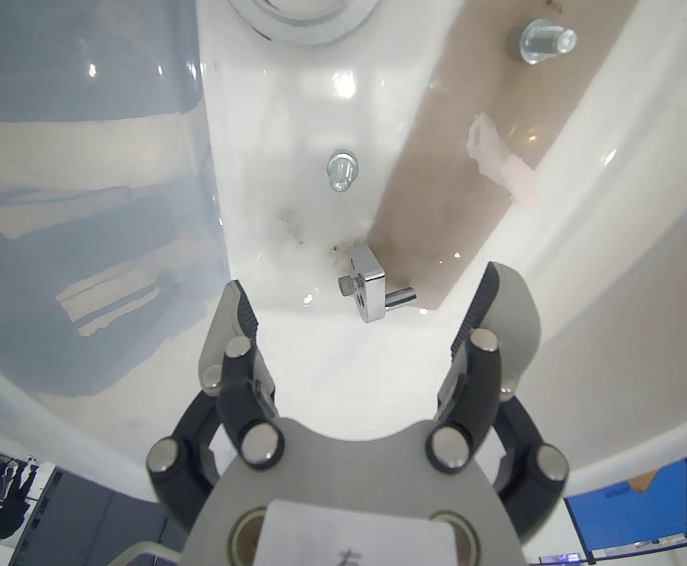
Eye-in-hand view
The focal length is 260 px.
Tell me the distance from the camera to the translucent white plastic clip @ (499, 162). (Unit: cm) About 10.9 cm
Estimate, in the real 3D scene, the distance from the silver flanged bolt @ (341, 169) to the translucent white plastic clip @ (499, 162). (Unit: cm) About 6.8 cm
How much further from the lens than the silver flanged bolt @ (341, 169) is the surface at (313, 269), in cm? About 3.7 cm
Which is nearer in depth, the surface at (243, 195) or the surface at (172, 26)? The surface at (172, 26)
What distance is the surface at (361, 140) from the camera at, in cm? About 10.2 cm
I'd like the distance from the camera to the surface at (591, 119). (Unit: cm) About 9.9 cm
